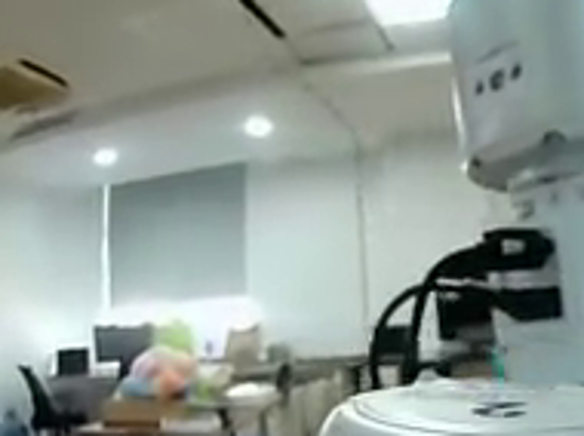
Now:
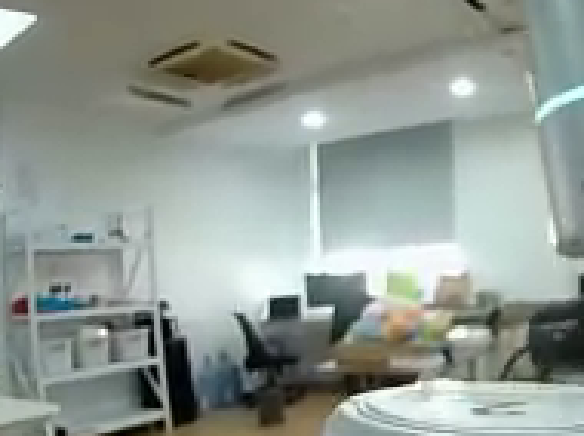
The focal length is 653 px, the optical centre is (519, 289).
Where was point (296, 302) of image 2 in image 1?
[84, 356]
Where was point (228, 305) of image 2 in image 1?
[15, 357]
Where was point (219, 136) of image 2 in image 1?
[10, 170]
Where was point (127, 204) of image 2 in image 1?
out of view
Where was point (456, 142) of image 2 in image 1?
[250, 187]
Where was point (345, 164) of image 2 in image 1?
[137, 207]
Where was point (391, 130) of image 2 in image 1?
[184, 171]
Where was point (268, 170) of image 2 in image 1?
[59, 210]
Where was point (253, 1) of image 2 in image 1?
[48, 14]
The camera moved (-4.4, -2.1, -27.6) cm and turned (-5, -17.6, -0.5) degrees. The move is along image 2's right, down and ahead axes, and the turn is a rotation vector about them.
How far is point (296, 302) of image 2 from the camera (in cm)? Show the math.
Match in image 1: (84, 356)
Lens distortion: too large to triangulate
Depth by eye ≈ 584.5 cm
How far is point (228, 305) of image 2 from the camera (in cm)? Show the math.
Match in image 1: (15, 357)
Lens distortion: too large to triangulate
Depth by eye ≈ 545.0 cm
